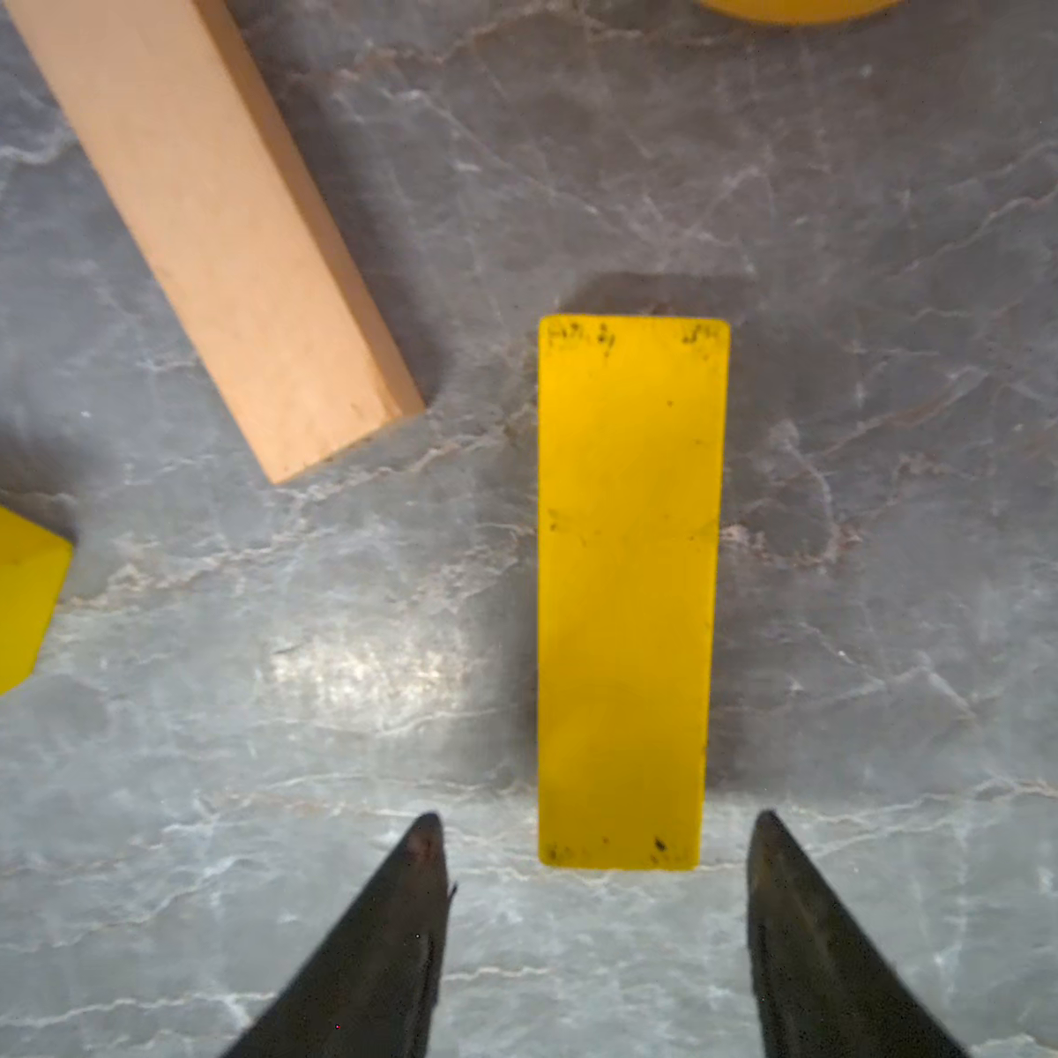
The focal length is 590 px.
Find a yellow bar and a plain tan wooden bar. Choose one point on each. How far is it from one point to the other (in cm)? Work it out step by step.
Yellow bar: pixel (630, 376), depth ≈ 9.0 cm
Plain tan wooden bar: pixel (149, 71), depth ≈ 8.5 cm
Offset across the image ≈ 8.0 cm
Depth offset = 9.0 - 8.5 = 0.5 cm
Distance = √(offset across the image² + depth offset²) = √(8.0² + 0.5²) = 8.0 cm
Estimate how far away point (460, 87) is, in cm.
9.8
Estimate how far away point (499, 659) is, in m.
0.12
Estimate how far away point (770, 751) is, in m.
0.12
